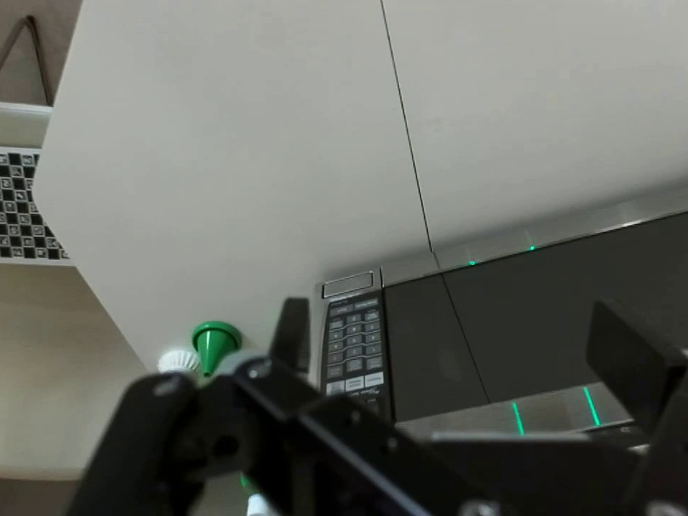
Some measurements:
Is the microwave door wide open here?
No, the door looks closed.
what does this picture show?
A robot gripper's view of a microwave beside a pale surface, with a green cone-shaped item and a patterned marker board nearby.
The spot at pixel column 535, row 230 — depth? A rough figure will do.
roughly 60cm
For the log: distance between the spot at pixel column 177, row 232 and the green cone at column 215, row 345? A rough figure will do.
roughly 17cm
What's the depth to the green cone at column 215, row 345? A rough figure will do.
roughly 73cm
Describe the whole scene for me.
A tilted wrist-camera view shows a microwave with a dark door and a keypad, next to a large plain pale surface. A green cone-shaped item and a white ridged cap-like item sit near the keypad, and part of a black-and-white marker board shows at the left edge. Black gripper parts cover much of the bottom, and there are bright green light marks on the microwave's trim.
